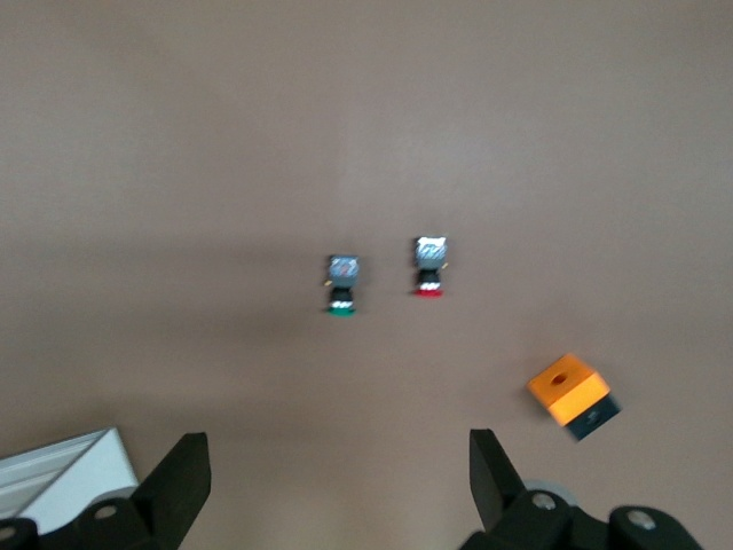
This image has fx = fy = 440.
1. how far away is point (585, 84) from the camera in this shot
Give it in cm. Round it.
56 cm
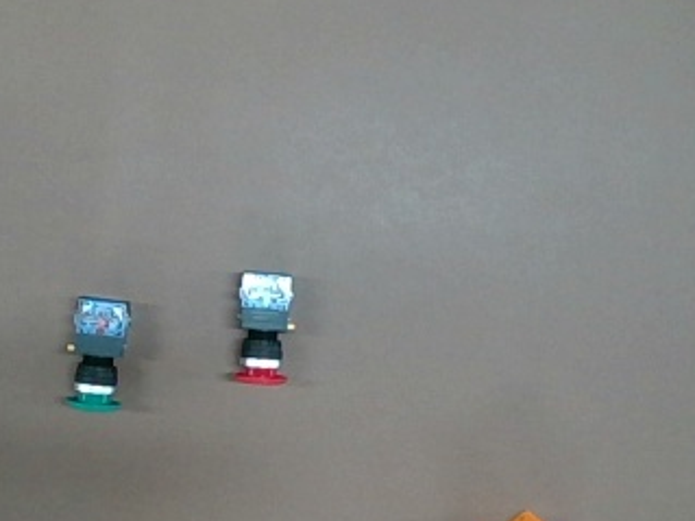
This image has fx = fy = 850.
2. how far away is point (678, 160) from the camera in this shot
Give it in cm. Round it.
64 cm
